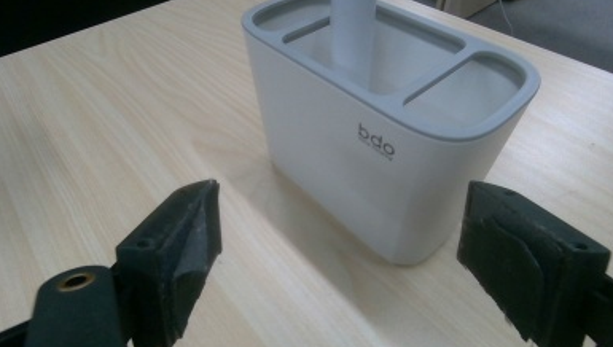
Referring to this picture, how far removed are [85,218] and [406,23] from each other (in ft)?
0.81

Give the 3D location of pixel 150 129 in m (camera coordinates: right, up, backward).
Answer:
(-0.136, 0.038, -0.302)

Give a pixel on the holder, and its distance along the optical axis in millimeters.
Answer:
[386,121], 137 millimeters

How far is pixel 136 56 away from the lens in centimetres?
37.9

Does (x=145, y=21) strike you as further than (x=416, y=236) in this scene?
Yes

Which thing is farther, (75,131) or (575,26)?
(575,26)

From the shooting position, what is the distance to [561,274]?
65 millimetres

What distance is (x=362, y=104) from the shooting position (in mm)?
142

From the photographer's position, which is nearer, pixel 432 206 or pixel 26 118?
pixel 432 206

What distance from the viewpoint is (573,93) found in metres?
0.32

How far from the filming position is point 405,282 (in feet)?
0.68

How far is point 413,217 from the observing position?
0.17 metres

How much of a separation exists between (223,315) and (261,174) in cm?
10.7

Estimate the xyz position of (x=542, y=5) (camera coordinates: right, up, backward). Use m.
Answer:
(1.179, 0.840, -1.716)

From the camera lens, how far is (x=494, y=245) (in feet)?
0.27

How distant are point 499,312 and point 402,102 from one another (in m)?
0.14

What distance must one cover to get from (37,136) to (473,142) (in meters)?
0.34

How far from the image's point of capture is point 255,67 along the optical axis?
200 mm
